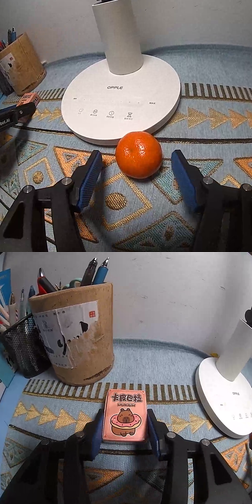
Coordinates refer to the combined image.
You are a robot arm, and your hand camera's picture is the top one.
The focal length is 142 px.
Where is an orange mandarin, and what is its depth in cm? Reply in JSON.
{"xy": [139, 154], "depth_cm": 9.8}
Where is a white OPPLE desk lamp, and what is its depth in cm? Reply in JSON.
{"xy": [121, 96], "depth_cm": 16.0}
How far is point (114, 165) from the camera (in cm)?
12.8
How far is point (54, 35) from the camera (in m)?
0.22
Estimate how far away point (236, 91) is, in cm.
16.0
